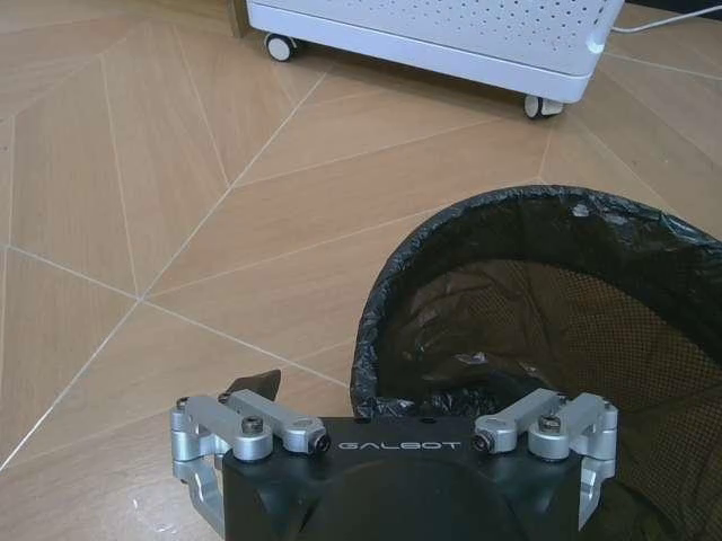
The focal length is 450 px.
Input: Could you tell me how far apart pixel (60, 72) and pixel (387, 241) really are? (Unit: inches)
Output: 26.5 inches
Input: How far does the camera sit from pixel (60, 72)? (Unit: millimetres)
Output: 768 millimetres
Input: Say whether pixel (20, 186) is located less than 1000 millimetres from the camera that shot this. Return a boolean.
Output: true
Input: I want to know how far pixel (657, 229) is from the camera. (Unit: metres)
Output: 0.261 metres
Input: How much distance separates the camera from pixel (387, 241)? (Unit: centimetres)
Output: 57.4 centimetres
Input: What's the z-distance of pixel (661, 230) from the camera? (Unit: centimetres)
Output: 26.0 centimetres
